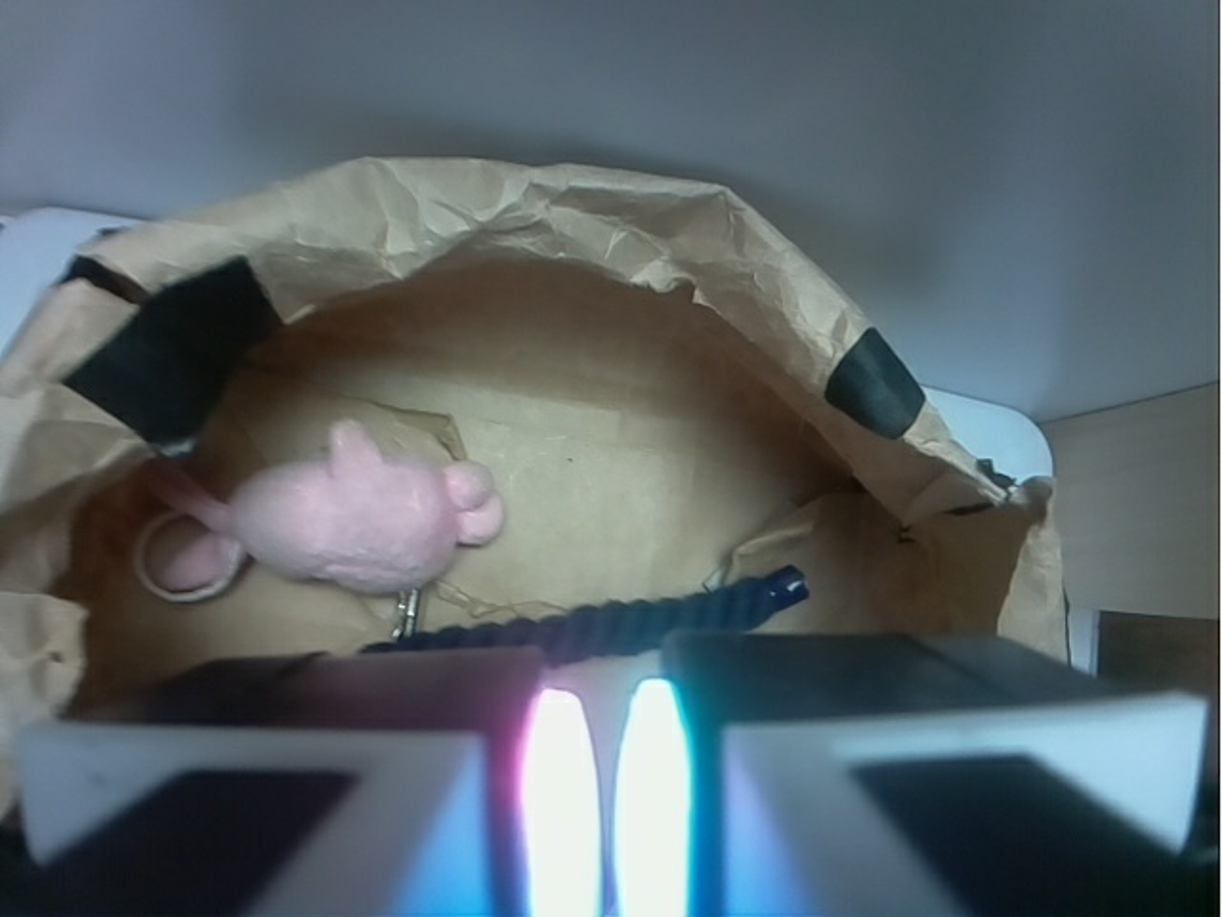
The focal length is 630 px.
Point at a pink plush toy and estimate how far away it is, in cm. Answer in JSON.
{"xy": [363, 520], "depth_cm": 17.4}
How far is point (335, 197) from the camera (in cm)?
12.6
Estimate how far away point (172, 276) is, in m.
0.113
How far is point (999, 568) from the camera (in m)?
0.127
